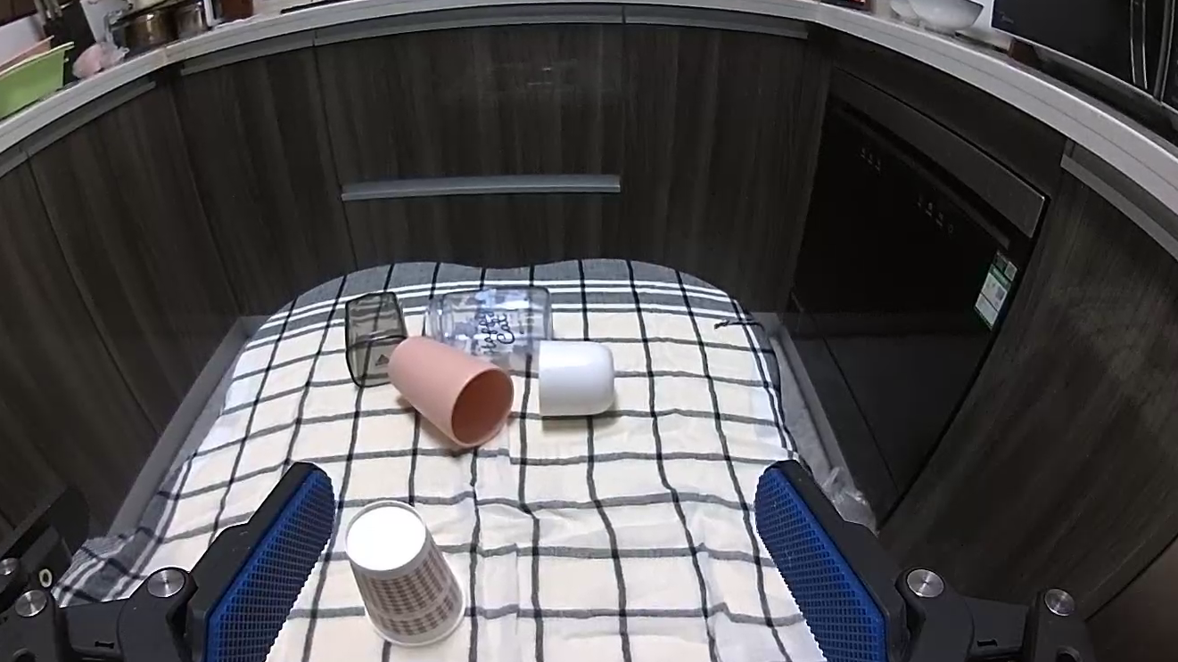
### After rotating the image 180 degrees, would the pink cup seen at (x=458, y=392) be shown higher than the paper cup seen at (x=414, y=600)?
No

### Would the paper cup seen at (x=414, y=600) have a smaller row number than the pink cup seen at (x=458, y=392) in an image array where row 0 is the top?
No

### Rebuilding this photo as paper cutout layers, should the pink cup seen at (x=458, y=392) be placed in front of the paper cup seen at (x=414, y=600)?
No

### Would it be incorrect to say the paper cup seen at (x=414, y=600) sits farther from the lens than the pink cup seen at (x=458, y=392)?
Yes

